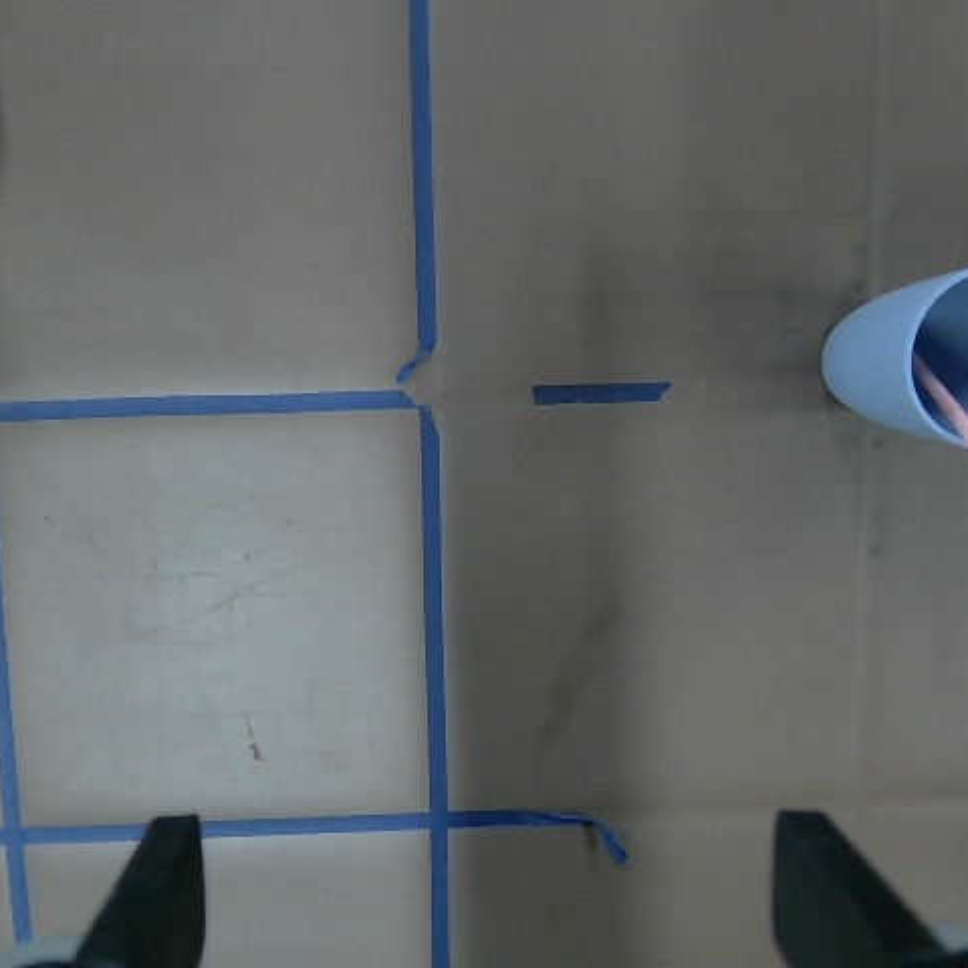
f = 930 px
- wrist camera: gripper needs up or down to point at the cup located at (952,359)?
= up
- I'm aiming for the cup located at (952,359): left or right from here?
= right
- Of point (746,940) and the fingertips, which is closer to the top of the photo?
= the fingertips
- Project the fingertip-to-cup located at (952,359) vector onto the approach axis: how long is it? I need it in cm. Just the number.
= 32.2
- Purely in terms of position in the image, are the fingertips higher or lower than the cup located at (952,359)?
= lower
